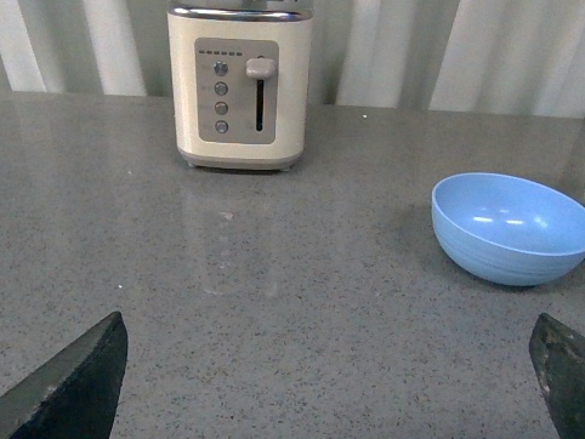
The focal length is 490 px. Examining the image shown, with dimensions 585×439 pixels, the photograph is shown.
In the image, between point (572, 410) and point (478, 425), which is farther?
point (478, 425)

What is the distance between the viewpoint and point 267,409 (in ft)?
0.950

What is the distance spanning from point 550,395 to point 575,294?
14.17 inches

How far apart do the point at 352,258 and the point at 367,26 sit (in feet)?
1.462

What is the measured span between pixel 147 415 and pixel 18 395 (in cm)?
23.2

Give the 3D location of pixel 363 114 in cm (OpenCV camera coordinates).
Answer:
(11.4, -16.9, 78.9)

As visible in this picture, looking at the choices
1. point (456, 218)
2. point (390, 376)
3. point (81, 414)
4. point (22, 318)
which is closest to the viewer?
point (81, 414)

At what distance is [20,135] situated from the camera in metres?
0.654

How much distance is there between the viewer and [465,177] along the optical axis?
0.460m

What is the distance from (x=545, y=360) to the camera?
0.318 feet

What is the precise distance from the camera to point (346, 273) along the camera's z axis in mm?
413

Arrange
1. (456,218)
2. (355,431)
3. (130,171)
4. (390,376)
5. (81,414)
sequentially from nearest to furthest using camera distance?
1. (81,414)
2. (355,431)
3. (390,376)
4. (456,218)
5. (130,171)

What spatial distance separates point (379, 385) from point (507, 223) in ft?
0.771

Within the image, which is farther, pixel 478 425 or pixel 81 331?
pixel 81 331

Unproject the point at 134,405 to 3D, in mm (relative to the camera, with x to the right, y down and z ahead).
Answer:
(-96, 112, 286)

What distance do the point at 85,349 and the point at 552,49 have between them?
86.3 centimetres

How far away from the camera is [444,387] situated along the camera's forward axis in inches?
12.24

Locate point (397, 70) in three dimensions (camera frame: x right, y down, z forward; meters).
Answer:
(0.166, -0.235, 0.775)

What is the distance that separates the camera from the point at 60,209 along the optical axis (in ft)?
1.596

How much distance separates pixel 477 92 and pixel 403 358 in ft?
1.959

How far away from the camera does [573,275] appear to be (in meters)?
0.426

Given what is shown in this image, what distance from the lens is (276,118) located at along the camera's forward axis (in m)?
0.519
